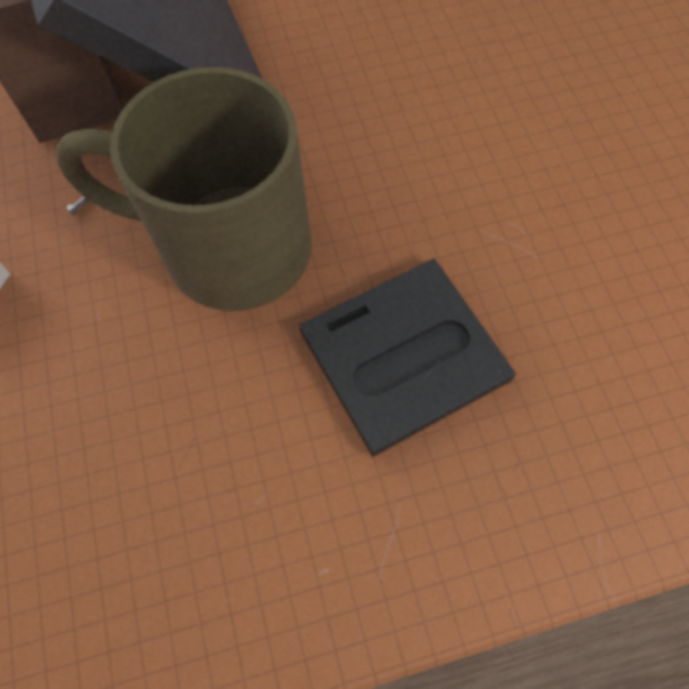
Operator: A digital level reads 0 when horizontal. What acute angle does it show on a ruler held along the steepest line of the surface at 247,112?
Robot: Around 90 deg
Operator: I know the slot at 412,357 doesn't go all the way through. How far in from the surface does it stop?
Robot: Around 0.004 m
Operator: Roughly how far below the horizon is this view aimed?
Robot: Around 65 deg
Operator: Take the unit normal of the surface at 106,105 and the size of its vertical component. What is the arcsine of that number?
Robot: Around 0 deg
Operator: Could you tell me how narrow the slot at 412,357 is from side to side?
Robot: Around 0.017 m
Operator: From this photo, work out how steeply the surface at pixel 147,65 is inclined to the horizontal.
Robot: Around 90 deg
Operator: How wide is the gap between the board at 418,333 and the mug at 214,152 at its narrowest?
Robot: Around 0.021 m
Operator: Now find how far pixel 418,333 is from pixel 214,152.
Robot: Around 0.128 m
